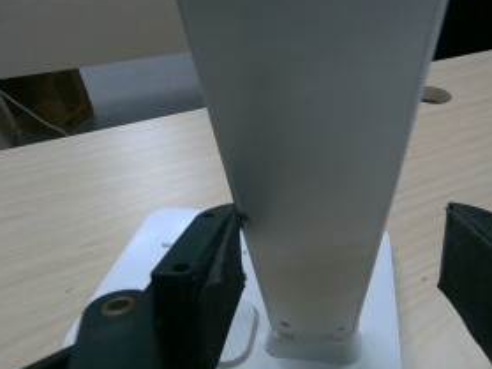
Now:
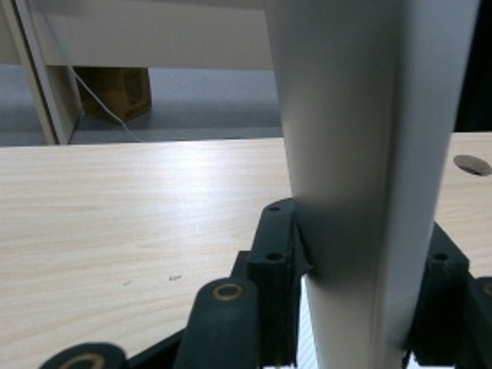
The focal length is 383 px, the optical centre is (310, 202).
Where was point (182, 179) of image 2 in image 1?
[119, 166]
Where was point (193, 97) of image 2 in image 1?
[135, 93]
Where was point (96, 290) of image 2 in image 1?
[32, 305]
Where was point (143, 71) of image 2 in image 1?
[74, 74]
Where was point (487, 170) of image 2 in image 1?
[446, 97]
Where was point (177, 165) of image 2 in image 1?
[111, 152]
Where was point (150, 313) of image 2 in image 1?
hidden
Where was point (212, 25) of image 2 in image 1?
[136, 9]
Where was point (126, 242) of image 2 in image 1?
[62, 246]
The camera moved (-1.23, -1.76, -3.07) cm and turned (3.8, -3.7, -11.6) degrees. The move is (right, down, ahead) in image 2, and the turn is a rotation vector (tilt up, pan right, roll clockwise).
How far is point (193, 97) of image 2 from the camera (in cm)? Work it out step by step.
Match in image 1: (135, 93)
Lens distortion: small
Without the rotation = (135, 93) rotated by (-3.8, 3.7, 11.6) degrees = (188, 93)
Shift in x = 188 − 193 = -5 px, too small to triangulate
Depth by eye ≈ 206.1 cm
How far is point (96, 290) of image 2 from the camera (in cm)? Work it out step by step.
Match in image 1: (32, 305)
Lens distortion: small
Without the rotation = (32, 305) rotated by (-3.8, 3.7, 11.6) degrees = (47, 273)
Shift in x = 47 − 96 = -49 px
Pixels from centre = 47 − 310 = -263 px
Depth = (focal length × move right − pixels from centre × move ahead) / shift = (383 × (-1.23) − (-263) × (-3.07)) / (-49) = (-471.09 − 807.41) / (-49) = -1278.5 / (-49) = 26.1 cm
